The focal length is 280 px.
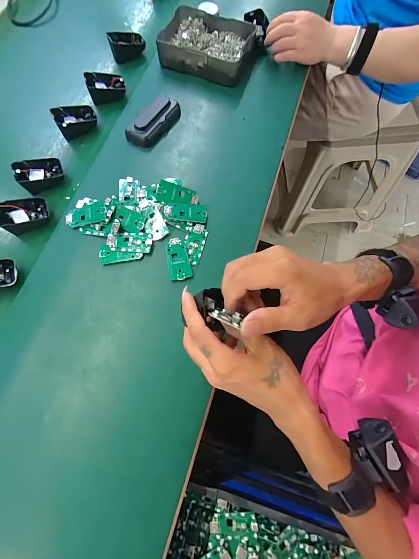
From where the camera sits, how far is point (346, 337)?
1.482 ft

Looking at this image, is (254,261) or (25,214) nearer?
(254,261)

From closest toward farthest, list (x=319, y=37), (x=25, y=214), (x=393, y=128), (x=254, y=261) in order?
(x=254, y=261), (x=25, y=214), (x=319, y=37), (x=393, y=128)

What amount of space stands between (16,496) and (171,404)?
19.1 cm

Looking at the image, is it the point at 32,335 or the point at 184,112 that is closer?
the point at 32,335

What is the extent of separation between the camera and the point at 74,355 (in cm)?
35.9

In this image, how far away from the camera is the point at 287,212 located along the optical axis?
1.118 m

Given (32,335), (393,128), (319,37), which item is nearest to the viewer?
(32,335)

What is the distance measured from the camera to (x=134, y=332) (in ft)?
1.196

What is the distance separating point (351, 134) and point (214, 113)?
48.1cm

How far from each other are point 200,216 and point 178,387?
9.57 inches

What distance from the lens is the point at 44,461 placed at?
318 mm

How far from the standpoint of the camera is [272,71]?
527mm

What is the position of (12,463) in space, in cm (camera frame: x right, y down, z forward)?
(-22.7, 21.0, 31.8)

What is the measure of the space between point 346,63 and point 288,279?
511 mm

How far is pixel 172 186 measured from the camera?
42.1 centimetres

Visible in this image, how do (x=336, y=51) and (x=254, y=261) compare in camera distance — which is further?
(x=336, y=51)

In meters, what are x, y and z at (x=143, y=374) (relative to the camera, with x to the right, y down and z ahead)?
(-0.084, 0.119, 0.348)

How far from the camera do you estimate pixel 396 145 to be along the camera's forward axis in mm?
829

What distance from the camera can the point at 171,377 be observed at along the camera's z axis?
35.0 cm

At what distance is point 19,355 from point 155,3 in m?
0.788

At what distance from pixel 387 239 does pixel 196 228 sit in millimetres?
1110

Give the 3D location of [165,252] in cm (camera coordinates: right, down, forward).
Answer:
(-6.5, -4.0, 40.3)
